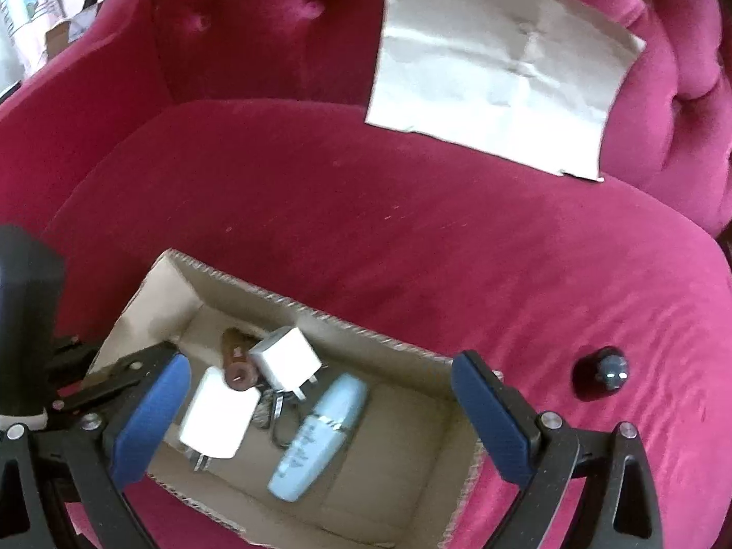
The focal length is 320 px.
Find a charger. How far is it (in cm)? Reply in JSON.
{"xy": [285, 357], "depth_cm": 17.7}
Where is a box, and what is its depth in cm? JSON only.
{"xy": [453, 513], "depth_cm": 9.8}
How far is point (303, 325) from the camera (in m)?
0.178
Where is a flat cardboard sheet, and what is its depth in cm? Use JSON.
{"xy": [500, 58], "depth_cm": 27.1}
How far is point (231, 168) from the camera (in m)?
0.330
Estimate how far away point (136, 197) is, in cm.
32.4
